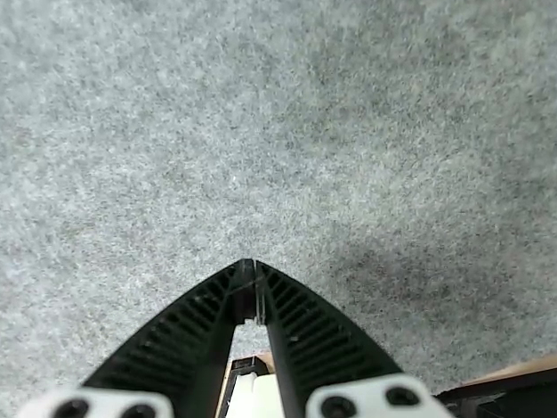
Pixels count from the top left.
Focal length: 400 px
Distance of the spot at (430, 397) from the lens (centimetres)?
The depth is 7.5 cm.
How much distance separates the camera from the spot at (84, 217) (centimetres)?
I'd estimate 18.7 cm.
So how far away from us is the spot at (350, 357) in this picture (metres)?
About 0.088 m.
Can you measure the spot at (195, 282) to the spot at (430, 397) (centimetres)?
About 14.1 cm.
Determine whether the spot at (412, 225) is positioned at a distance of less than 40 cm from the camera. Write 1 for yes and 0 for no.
1
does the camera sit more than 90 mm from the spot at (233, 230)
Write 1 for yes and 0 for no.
1
